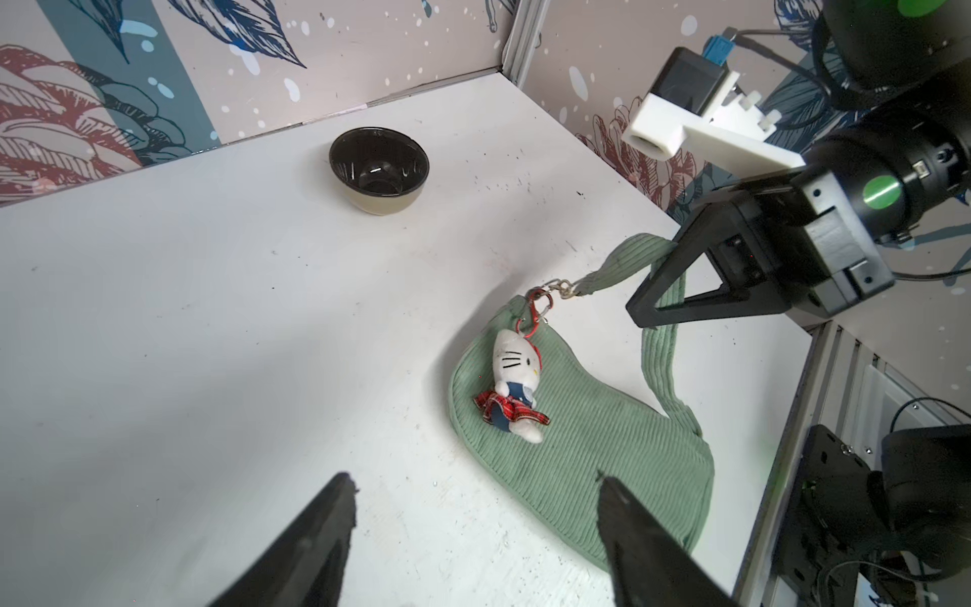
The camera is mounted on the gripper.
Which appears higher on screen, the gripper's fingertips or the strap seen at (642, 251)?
the strap seen at (642, 251)
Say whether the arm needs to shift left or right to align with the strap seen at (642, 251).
right
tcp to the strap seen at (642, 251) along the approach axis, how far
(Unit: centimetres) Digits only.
15.1
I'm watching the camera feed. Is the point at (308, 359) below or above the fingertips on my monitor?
above
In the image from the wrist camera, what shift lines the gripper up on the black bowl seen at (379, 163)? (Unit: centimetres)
12.7 to the left, then 3.4 up
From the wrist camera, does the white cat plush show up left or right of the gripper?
right
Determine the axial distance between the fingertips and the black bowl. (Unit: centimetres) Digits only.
39.7
